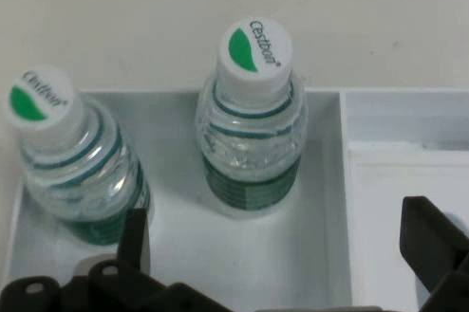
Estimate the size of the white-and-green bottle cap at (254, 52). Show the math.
Real size ≈ 3.5 cm
Opposite edges: (254, 17), (254, 99)
Size in pixels = 99 − 17 = 82 px
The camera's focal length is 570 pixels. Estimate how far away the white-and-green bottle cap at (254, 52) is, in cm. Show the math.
Depth = focal length × real size / size in pixels = 570 × 3.5 / 82 = 24.3 cm
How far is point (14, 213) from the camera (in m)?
0.344
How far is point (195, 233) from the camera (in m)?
0.409
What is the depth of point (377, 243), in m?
0.326
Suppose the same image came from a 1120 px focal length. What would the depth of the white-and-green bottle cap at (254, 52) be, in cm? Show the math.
Depth = focal length × real size / size in pixels = 1120 × 3.5 / 82 = 47.8 cm
